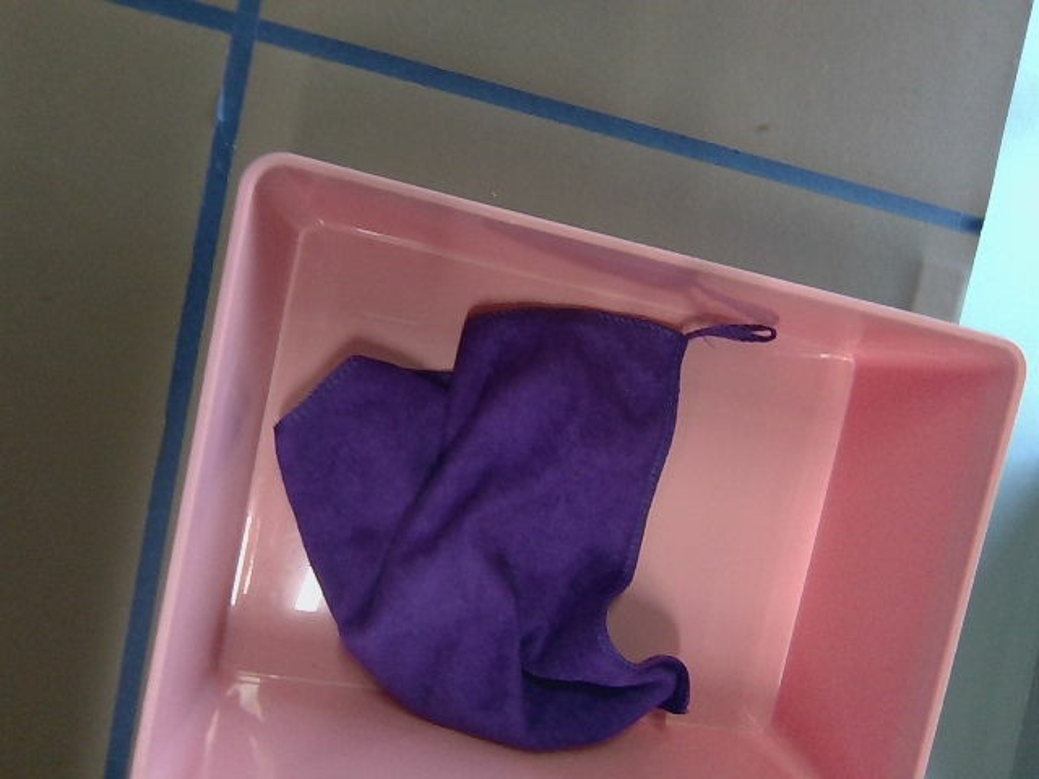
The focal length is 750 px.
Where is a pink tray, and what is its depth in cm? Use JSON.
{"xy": [823, 502], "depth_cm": 41.3}
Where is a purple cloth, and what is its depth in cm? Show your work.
Pixel: (471, 502)
Edge pixels: (482, 735), (484, 315)
Size in pixels = √((484 − 482)² + (735 − 315)²) = 420 px
Actual size ≈ 20.3 cm
Distance from the camera = focal length × actual size / size in pixels = 750 × 20.3 / 420 = 36.2 cm
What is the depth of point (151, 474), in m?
0.357
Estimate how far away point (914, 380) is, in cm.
36.9
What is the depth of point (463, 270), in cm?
36.9
